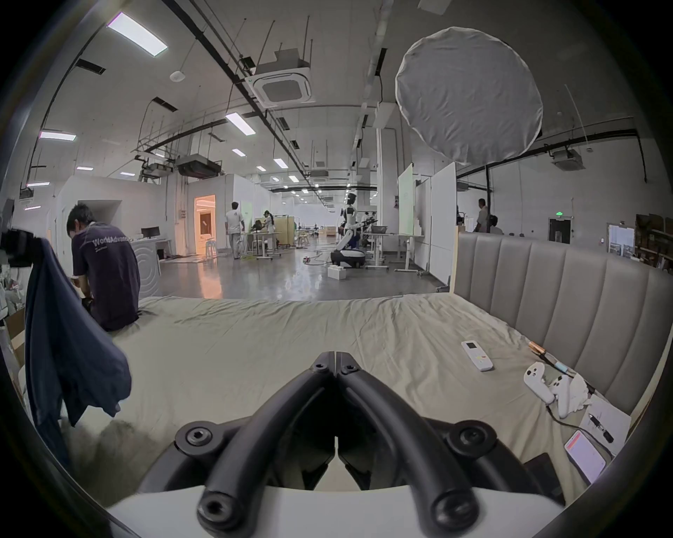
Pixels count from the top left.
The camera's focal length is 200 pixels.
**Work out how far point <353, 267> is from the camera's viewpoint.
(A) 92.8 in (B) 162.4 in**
B

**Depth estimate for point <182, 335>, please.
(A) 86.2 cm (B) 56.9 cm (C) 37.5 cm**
B

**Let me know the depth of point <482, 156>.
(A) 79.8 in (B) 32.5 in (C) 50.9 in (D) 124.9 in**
B

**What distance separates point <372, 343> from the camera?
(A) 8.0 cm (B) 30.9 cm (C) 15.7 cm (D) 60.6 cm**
D

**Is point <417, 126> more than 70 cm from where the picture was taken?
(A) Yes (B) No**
A

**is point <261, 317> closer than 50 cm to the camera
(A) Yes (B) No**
B

